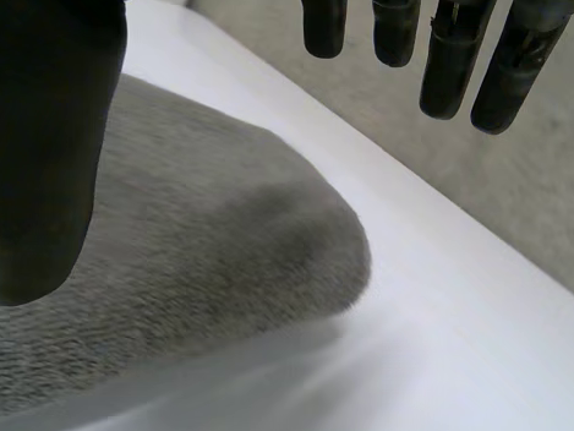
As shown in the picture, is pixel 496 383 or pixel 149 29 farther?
pixel 149 29

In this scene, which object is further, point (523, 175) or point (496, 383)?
point (523, 175)

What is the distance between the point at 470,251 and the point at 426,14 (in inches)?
13.07

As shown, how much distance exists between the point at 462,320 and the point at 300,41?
1.777 feet

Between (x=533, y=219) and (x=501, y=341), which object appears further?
(x=533, y=219)

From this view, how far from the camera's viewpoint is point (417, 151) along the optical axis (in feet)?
2.260

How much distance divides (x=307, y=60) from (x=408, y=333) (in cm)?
53.9

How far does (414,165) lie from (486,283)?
0.788 ft

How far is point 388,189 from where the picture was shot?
0.598 meters

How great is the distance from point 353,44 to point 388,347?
524mm

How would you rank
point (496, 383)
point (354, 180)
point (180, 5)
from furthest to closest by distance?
point (180, 5)
point (354, 180)
point (496, 383)

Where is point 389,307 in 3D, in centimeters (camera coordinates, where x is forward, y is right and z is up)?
(38.5, 8.3, -7.5)

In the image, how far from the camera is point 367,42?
0.716 m

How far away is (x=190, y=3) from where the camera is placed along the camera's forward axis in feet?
3.012

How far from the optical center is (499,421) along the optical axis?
1.074 ft

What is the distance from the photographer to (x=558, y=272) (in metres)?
0.592

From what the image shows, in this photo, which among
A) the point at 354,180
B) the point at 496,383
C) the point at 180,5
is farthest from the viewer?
the point at 180,5

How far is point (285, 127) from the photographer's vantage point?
0.613 metres

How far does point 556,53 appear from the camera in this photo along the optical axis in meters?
0.568

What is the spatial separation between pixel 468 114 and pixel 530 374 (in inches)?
14.31

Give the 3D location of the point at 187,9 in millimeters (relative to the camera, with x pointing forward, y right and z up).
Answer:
(905, -182, 379)

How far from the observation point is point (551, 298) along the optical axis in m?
0.545

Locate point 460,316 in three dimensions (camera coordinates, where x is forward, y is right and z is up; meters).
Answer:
(0.426, 0.157, -0.091)
